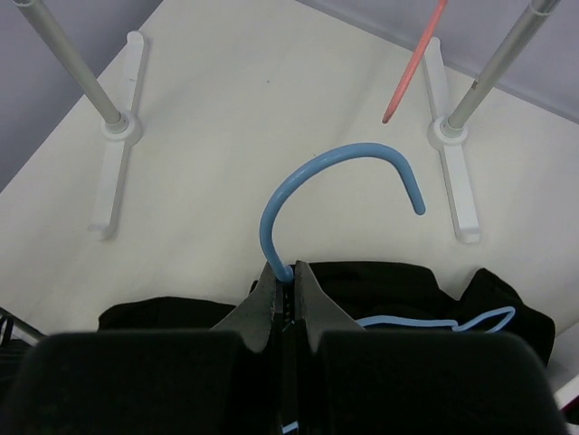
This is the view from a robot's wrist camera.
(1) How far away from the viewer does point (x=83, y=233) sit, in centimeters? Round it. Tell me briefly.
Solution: 53 cm.
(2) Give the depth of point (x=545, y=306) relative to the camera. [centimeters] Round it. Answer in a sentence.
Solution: Its depth is about 51 cm.
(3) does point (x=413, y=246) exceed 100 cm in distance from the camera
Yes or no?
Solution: No.
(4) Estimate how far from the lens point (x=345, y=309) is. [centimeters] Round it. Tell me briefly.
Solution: 46 cm from the camera.
